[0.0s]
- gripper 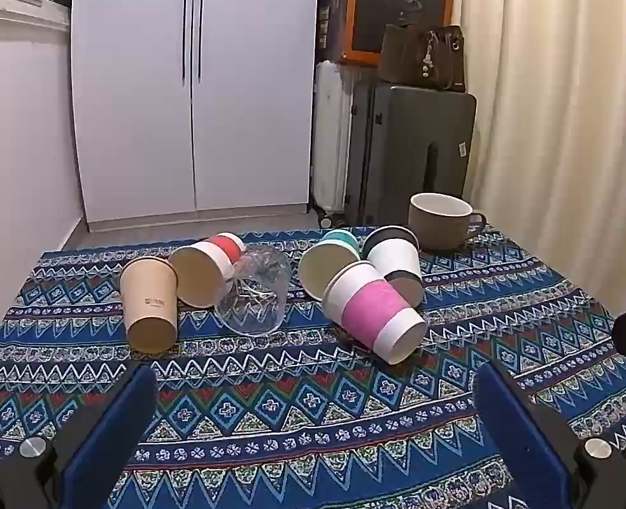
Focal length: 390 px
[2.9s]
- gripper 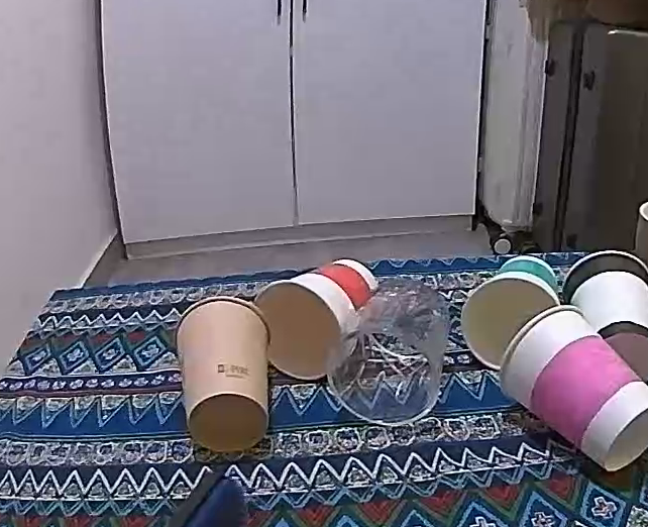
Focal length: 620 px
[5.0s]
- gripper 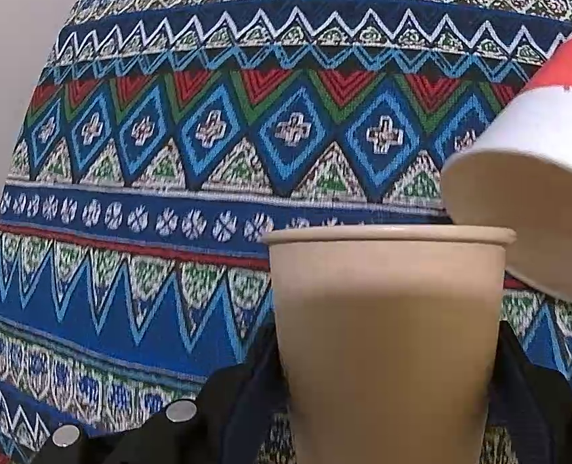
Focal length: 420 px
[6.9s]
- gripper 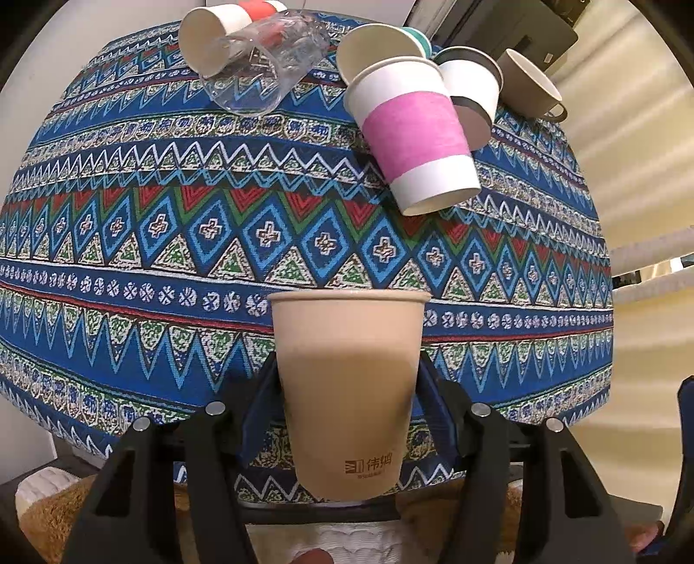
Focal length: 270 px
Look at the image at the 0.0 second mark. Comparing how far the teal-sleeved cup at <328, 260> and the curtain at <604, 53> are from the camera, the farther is the curtain.
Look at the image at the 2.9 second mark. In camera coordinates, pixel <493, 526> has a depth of 30.8 centimeters.
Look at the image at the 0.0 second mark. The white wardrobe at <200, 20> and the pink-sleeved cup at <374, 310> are 142.0 centimeters apart.
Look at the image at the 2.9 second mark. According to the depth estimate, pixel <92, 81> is 150.2 centimeters from the camera.
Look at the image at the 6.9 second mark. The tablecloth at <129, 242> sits 12.5 centimeters from the camera.
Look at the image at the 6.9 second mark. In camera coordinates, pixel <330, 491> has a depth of 8.7 centimeters.
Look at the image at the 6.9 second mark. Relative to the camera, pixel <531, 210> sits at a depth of 21.4 centimeters.
